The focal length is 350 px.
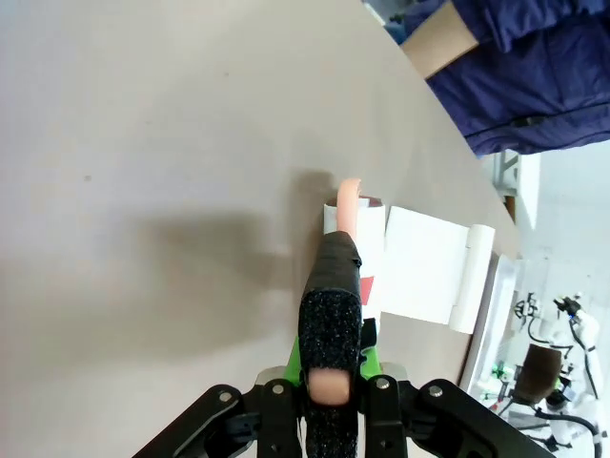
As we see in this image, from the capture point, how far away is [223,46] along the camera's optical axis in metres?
0.178

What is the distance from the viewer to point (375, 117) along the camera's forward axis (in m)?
0.294

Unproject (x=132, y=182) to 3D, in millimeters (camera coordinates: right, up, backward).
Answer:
(-85, 25, -154)

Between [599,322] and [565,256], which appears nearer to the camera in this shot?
[599,322]

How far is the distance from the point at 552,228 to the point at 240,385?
4.072m

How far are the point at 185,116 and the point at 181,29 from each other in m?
0.051

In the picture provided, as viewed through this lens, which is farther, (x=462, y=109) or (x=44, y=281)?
(x=462, y=109)

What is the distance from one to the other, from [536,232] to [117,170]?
13.667 ft

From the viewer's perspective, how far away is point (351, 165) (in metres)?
0.275

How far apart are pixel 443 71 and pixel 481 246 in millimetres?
390

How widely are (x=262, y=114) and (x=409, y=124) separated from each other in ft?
0.648

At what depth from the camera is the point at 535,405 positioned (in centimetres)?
69.4

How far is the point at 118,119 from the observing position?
144 millimetres

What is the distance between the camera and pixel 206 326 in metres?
0.195

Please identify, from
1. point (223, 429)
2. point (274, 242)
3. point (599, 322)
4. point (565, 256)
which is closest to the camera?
point (223, 429)

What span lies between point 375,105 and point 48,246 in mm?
273

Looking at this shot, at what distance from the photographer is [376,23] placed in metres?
0.281

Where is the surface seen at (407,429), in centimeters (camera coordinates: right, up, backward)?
(3.2, -6.1, -9.4)

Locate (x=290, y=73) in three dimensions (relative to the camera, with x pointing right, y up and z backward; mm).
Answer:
(-10, 108, -218)

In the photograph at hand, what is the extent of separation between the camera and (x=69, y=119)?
126 millimetres

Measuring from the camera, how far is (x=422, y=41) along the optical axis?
1.616 ft

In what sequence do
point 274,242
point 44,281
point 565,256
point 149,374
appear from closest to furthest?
point 44,281 < point 149,374 < point 274,242 < point 565,256

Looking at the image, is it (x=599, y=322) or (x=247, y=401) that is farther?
(x=599, y=322)
